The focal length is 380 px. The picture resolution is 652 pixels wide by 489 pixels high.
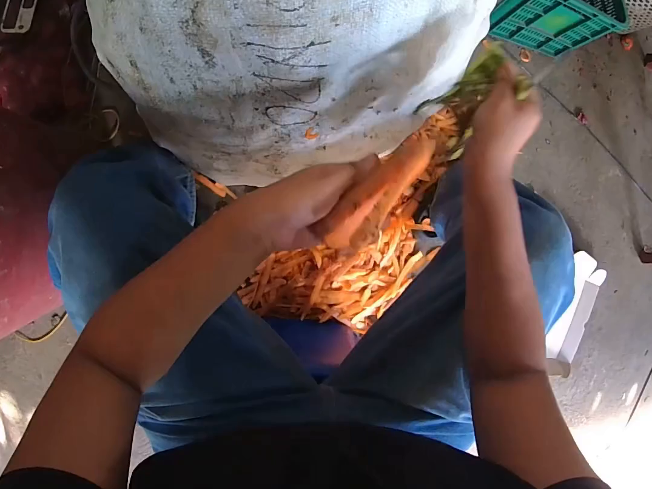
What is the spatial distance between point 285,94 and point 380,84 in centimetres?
10.6

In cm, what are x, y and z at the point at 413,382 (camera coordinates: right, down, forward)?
(9.5, 15.3, 38.4)

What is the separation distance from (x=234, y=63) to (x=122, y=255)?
19.9 centimetres

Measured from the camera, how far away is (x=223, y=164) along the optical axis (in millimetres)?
479

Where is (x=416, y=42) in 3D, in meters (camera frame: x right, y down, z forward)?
(0.091, -0.201, 0.328)

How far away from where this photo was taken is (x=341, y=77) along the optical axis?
33.4 centimetres

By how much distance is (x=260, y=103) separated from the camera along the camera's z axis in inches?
13.67

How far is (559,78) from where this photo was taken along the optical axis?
2.896 feet

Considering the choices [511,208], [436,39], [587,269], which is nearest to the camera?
[511,208]

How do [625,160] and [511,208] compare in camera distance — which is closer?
[511,208]

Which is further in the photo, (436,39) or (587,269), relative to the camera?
(587,269)

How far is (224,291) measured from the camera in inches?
11.55

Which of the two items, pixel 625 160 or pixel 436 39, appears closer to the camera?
pixel 436 39

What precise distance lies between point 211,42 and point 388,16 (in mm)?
156

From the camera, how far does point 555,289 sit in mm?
363

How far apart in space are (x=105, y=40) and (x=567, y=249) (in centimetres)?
55.2

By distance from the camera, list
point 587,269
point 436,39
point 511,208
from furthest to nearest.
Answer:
point 587,269 > point 436,39 > point 511,208

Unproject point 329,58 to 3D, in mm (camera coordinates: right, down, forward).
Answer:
(3, -165, 303)

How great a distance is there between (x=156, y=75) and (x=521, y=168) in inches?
34.51

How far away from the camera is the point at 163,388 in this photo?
1.113 feet

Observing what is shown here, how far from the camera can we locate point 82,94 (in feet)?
2.299

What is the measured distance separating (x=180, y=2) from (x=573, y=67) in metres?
1.166

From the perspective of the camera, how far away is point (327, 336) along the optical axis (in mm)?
820
